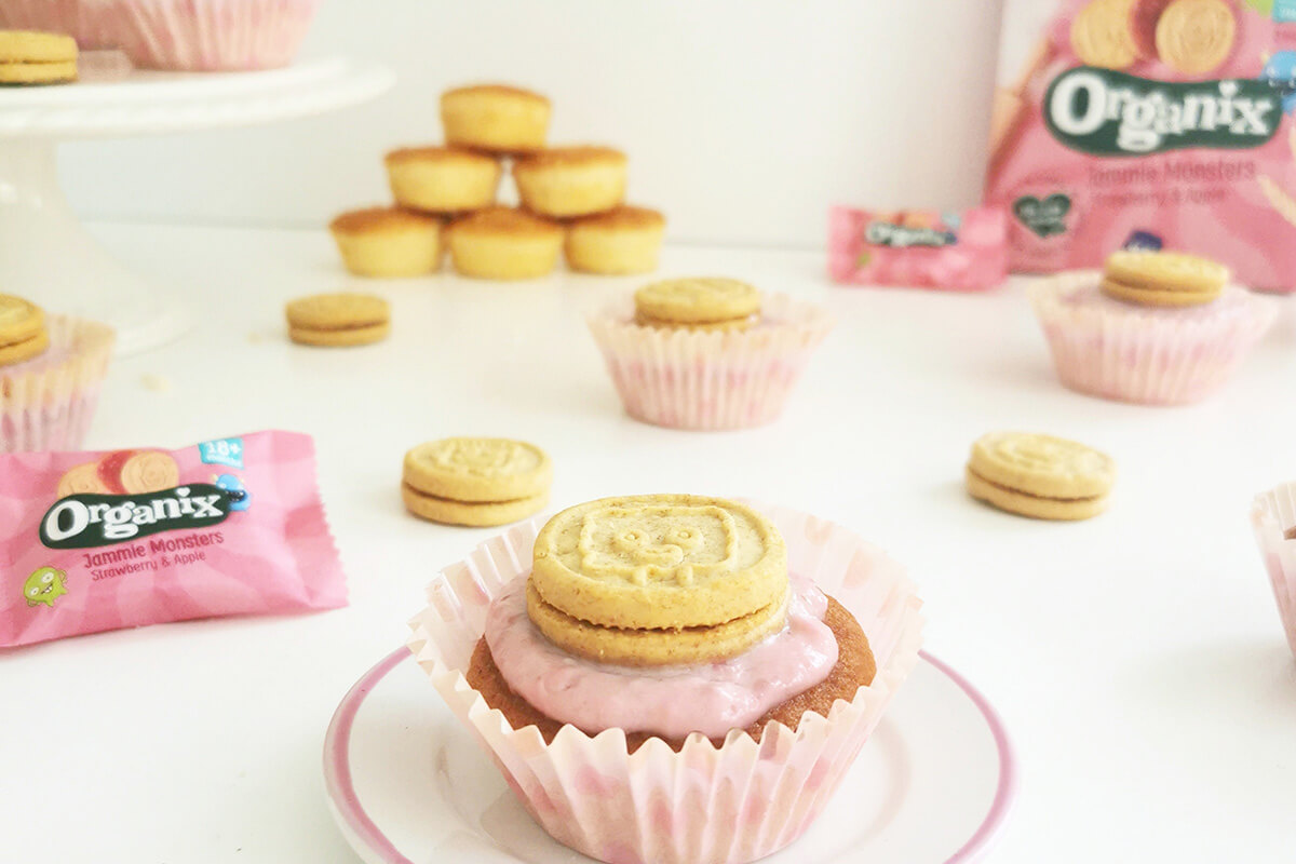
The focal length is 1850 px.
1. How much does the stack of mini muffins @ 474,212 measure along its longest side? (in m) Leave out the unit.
0.113
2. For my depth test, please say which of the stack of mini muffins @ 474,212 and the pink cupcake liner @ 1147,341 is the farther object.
stack of mini muffins
